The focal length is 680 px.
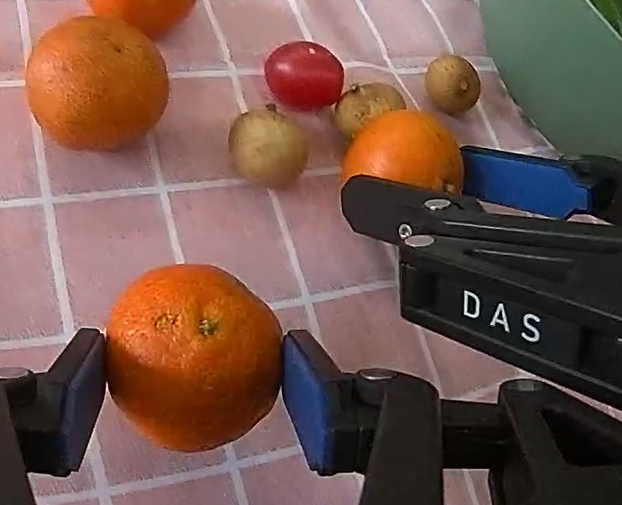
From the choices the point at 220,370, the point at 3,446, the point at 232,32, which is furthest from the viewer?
the point at 232,32

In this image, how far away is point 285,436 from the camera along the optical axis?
0.649ft

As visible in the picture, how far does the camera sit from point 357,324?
0.732ft

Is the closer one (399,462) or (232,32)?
(399,462)

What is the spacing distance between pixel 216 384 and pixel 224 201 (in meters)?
0.102

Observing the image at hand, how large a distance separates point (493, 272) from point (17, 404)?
9.5cm

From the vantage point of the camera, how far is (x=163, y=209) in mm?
214

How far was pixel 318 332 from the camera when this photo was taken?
21.6cm

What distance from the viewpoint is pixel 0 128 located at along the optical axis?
20.3cm

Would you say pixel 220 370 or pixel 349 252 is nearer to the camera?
pixel 220 370

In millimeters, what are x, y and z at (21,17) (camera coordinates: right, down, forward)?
(-106, -87, 224)

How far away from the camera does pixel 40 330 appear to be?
183 millimetres

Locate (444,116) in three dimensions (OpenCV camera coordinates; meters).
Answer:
(0.058, -0.056, 0.281)

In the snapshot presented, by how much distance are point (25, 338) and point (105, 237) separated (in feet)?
0.135

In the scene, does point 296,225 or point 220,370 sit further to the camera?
point 296,225

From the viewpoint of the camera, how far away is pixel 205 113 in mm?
236

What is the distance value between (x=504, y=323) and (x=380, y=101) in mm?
122

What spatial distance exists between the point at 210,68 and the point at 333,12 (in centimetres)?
7.1

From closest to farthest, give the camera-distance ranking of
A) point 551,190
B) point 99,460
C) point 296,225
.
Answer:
point 99,460, point 551,190, point 296,225

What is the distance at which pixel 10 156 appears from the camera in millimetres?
200

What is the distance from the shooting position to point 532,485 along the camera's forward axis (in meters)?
0.076

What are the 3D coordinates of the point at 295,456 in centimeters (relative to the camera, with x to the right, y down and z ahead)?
(-0.3, 6.1, 19.7)

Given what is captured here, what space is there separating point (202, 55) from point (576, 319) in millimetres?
178
